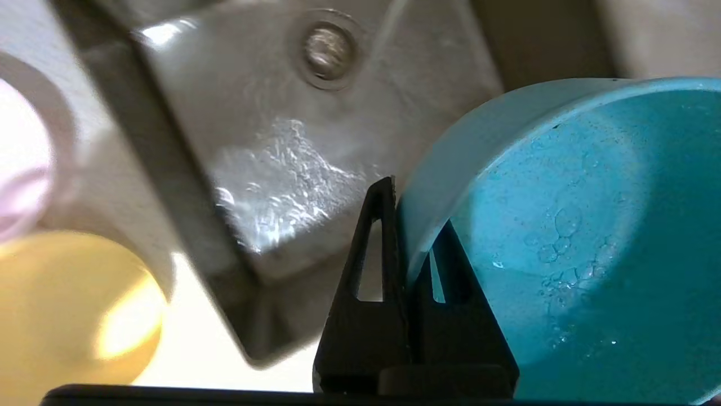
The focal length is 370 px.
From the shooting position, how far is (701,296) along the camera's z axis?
0.131 m

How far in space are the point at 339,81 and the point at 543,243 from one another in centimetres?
46.8

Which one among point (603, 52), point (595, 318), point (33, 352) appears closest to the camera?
point (595, 318)

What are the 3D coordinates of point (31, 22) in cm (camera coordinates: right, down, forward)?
(-24.6, -13.8, 27.2)

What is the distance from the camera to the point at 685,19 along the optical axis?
430 millimetres

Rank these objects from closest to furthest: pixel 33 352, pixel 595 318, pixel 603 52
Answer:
pixel 595 318 → pixel 33 352 → pixel 603 52

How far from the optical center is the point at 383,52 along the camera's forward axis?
58.0 cm

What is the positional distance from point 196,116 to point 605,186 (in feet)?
1.618

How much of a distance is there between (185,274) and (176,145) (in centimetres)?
23.4

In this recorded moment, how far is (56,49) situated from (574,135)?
0.355m

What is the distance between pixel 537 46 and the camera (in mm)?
496

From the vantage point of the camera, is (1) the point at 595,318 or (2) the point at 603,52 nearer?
(1) the point at 595,318

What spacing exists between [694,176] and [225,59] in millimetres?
529

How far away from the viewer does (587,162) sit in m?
0.140

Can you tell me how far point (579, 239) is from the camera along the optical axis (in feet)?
0.514

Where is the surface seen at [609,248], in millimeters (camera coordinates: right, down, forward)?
(107, 18, 157)

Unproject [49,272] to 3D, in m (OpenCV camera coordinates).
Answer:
(-0.245, 0.051, 0.285)

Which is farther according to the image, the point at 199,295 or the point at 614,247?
the point at 199,295

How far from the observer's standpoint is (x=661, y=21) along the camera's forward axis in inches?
17.62

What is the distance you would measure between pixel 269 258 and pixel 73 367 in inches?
10.32

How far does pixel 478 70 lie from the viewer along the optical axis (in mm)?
606

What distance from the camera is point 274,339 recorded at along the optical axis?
0.328 m
